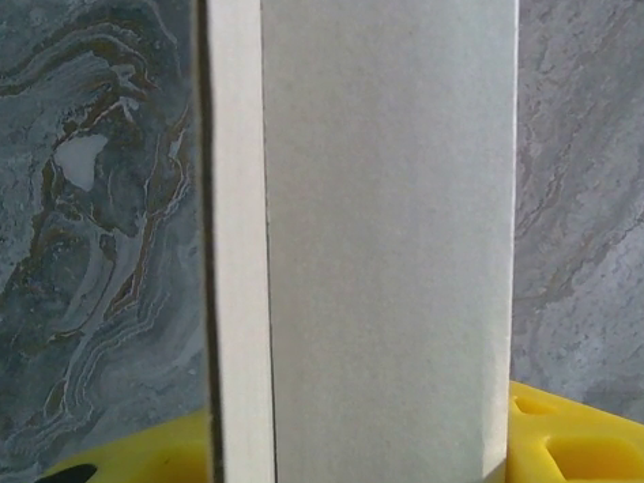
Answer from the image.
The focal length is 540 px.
The gap from the gripper tips to the paper box at <376, 210> is around 1.9 in.
